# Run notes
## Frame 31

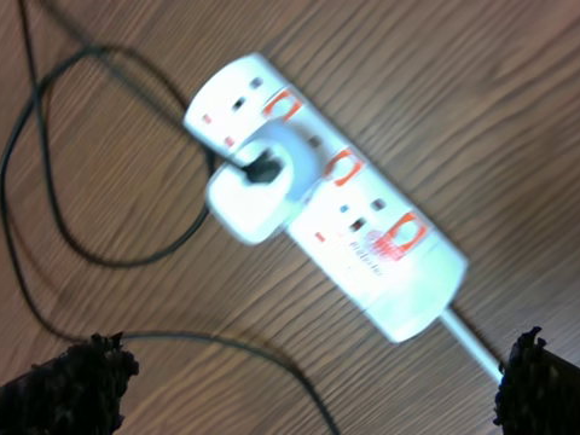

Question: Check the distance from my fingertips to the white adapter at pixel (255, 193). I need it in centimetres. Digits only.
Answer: 13.7

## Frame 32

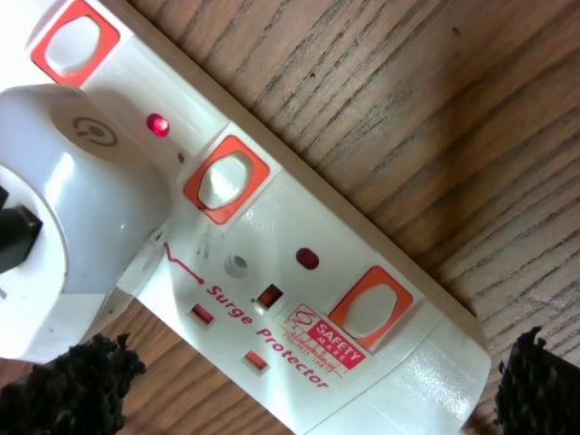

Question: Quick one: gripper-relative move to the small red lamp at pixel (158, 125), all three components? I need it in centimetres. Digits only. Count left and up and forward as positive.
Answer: (+4.3, +4.9, +3.5)

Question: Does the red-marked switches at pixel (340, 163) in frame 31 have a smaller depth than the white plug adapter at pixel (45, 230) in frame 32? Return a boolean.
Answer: false

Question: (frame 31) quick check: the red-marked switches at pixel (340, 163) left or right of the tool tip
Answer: right

